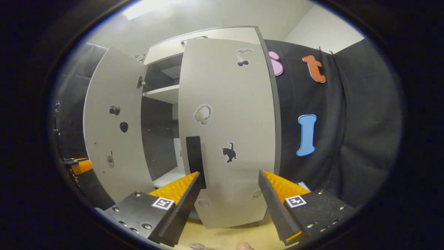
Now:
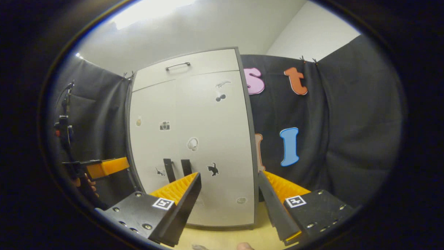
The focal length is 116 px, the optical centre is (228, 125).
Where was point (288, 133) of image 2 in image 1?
[306, 120]
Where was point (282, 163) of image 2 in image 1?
[298, 152]
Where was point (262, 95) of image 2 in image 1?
[281, 77]
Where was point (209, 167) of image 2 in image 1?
[224, 149]
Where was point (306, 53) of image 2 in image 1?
[322, 44]
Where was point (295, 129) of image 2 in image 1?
[314, 116]
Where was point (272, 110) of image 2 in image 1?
[291, 94]
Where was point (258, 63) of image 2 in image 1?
[276, 47]
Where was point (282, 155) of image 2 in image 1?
[298, 144]
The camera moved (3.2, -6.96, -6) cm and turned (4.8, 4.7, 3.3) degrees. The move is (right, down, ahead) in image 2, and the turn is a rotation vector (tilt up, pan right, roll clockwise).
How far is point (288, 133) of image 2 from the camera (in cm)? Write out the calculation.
In image 1: (306, 120)
Lens distortion: too large to triangulate
Depth ≈ 72.7 cm
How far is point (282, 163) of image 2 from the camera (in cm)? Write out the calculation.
In image 1: (298, 152)
Lens distortion: too large to triangulate
Depth ≈ 72.6 cm
